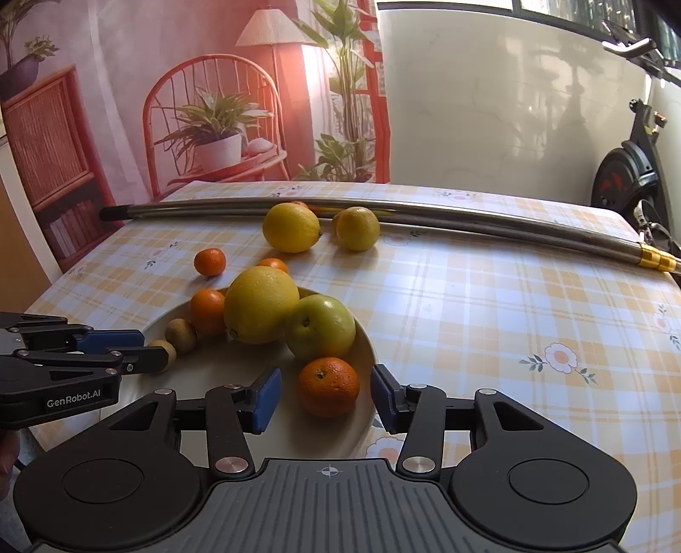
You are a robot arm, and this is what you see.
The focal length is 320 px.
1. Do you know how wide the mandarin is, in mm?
36
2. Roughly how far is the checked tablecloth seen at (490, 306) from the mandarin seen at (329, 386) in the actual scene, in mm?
163
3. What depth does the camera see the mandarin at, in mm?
174
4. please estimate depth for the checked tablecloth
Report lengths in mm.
248
